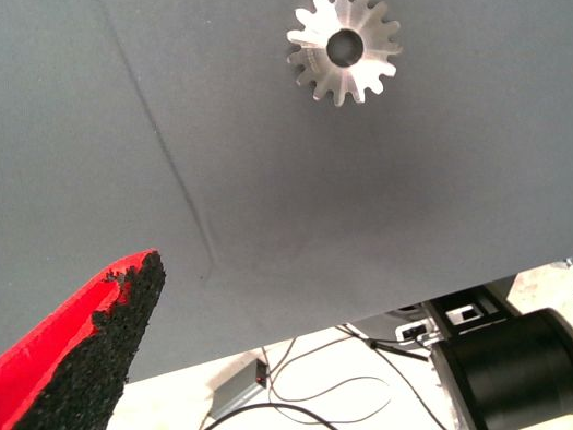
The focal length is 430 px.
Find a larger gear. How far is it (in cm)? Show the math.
Position in the image: (345, 44)
Edges: (301, 47), (396, 43)
Apparent span = sqrt((396 - 301)^2 + (47 - 43)^2) = 95 px
Real span ≈ 4.3 cm
Depth = focal length * real span / apparent span = 430 * 4.3 / 95 = 19.5 cm
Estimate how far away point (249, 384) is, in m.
1.452
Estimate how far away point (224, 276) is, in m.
0.264
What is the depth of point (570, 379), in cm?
51.5
